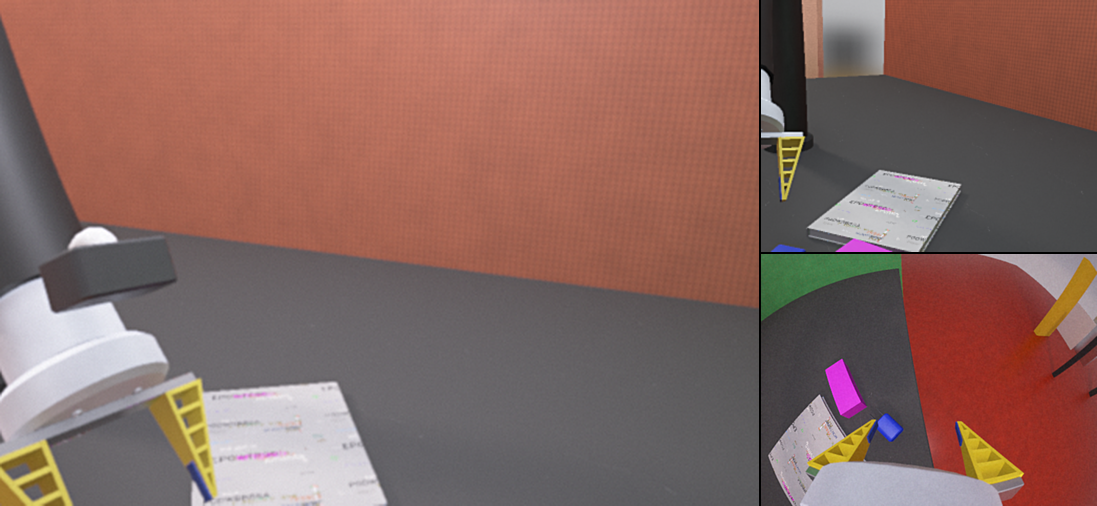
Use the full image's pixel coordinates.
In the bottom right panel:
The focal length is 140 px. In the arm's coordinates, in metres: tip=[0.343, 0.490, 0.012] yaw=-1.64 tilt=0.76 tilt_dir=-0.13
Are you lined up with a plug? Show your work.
Plug: at (888, 426)
Where the gripper would land, going straight down: (916, 431)
Gap right in the image ≈ -0.034 m
Gap up in the image ≈ 0.003 m
Image right, in the arm's axes = (cos(yaw), sin(yaw)) = (cos(-1.64), sin(-1.64)) = (-0.069, -0.998)
Image up, in the arm's axes = (-sin(yaw), cos(yaw)) = (0.998, -0.069)
Move = gap right × image right + gap up × image up = -0.034 × (-0.069, -0.998) + 0.003 × (0.998, -0.069) = (0.005, 0.034) m
New position = tip + move = (0.343, 0.490) + (0.005, 0.034) = (0.348, 0.524) m
Distance to move = √(0.005² + 0.034²) = 0.034 m
Lined up (within 0.02 m)? 0.034 ≥ 0.02, so no
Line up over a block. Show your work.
Block: at (844, 390)
Where the gripper would land, going straight down: (916, 431)
Gap right in the image ≈ -0.102 m
Gap up in the image ≈ 0.045 m
Image right, in the arm's axes = (cos(yaw), sin(yaw)) = (cos(-1.64), sin(-1.64)) = (-0.069, -0.998)
Image up, in the arm's axes = (-sin(yaw), cos(yaw)) = (0.998, -0.069)
Move = gap right × image right + gap up × image up = -0.102 × (-0.069, -0.998) + 0.045 × (0.998, -0.069) = (0.052, 0.099) m
New position = tip + move = (0.343, 0.490) + (0.052, 0.099) = (0.395, 0.589) m
Distance to move = √(0.052² + 0.099²) = 0.112 m
Lined up to begin with (within 0.02 m)? 0.112 ≥ 0.02, so no
